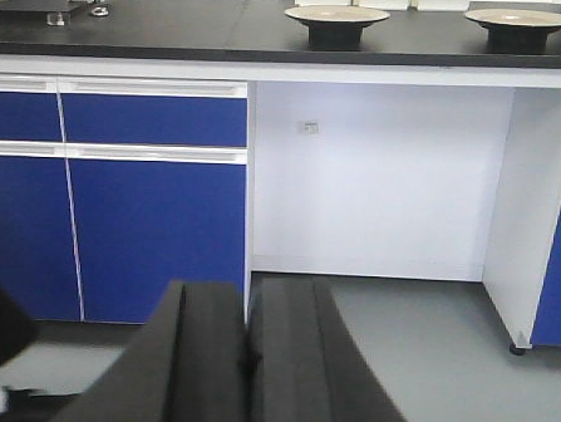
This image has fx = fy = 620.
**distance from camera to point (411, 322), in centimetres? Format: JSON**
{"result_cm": 168.7}

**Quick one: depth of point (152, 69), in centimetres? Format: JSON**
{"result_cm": 122.0}

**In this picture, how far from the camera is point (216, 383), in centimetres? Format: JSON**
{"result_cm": 8.6}

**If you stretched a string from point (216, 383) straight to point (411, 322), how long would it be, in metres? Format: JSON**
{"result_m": 1.660}

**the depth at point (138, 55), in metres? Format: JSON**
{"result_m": 1.199}

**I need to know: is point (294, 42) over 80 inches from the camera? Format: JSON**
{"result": false}

